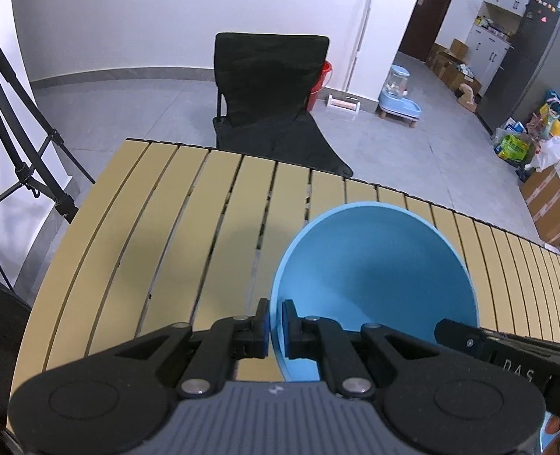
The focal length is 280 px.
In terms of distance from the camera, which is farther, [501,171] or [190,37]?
[501,171]

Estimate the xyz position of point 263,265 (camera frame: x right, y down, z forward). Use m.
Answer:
(-0.021, 0.047, 0.345)

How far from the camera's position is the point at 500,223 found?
1.254 m

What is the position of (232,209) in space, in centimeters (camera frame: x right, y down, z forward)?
(-6.8, -2.6, 38.8)

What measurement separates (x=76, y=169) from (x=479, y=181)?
2.274 metres

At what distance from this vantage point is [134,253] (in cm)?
32.5

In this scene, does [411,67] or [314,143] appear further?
[411,67]

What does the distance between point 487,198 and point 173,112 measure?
1.905 metres

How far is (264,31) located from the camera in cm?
125.3

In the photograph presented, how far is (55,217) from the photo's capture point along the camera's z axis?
78.3cm

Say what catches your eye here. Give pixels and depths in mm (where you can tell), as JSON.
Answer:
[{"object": "blue pet water dispenser", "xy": [398, 94]}, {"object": "black metal railing", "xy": [17, 140]}, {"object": "slatted yellow table", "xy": [190, 228], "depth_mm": 359}, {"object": "blue bowl", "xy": [374, 273], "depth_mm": 194}, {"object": "black folding chair", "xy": [268, 103], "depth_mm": 827}]

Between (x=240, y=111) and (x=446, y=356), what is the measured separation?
873 mm

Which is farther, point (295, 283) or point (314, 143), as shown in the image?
point (314, 143)

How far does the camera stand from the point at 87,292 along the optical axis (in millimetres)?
281

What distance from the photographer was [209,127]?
4.190ft

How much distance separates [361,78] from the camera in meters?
1.406

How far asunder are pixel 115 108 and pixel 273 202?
58.58 inches

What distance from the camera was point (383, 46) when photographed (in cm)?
121.5
